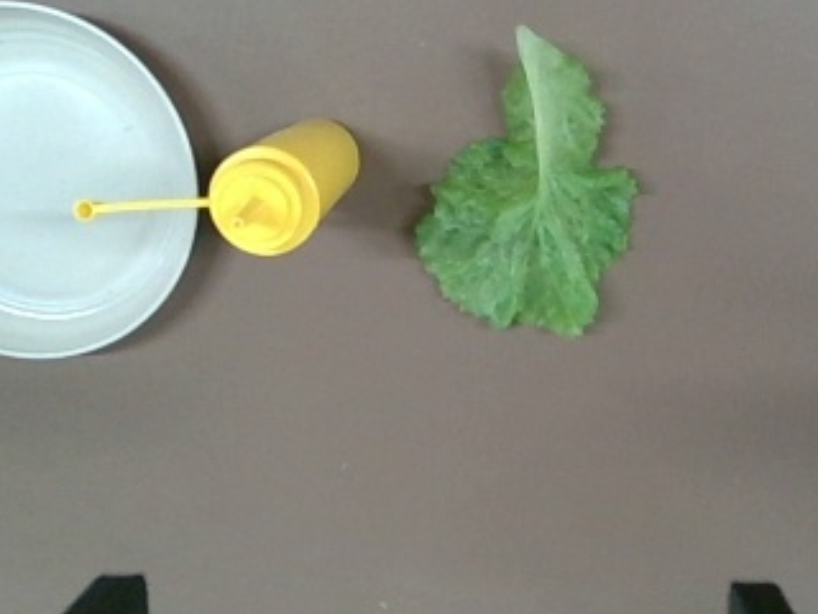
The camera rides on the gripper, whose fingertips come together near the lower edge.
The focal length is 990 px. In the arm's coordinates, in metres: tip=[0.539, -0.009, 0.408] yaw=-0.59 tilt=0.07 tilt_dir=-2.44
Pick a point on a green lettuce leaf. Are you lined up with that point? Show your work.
Green lettuce leaf: at (520, 239)
Where the gripper would land: (499, 223)
Error right in the image ≈ 0.011 m
Error up in the image ≈ -0.009 m
Image right, in the arm's axes = (cos(yaw), sin(yaw)) = (cos(-0.59), sin(-0.59)) = (0.831, -0.556)
Image up, in the arm's axes = (-sin(yaw), cos(yaw)) = (0.556, 0.831)
Move = error right × image right + error up × image up = 0.011 × (0.831, -0.556) + (-0.009) × (0.556, 0.831) = (0.004, -0.014) m
Goal = tip + move = (0.539, -0.009) + (0.004, -0.014) = (0.543, -0.023) m
Length of the move = √(0.004² + (-0.014)²) = 0.015 m
Lined up (within 0.02 m)? 0.015 < 0.02, so yes
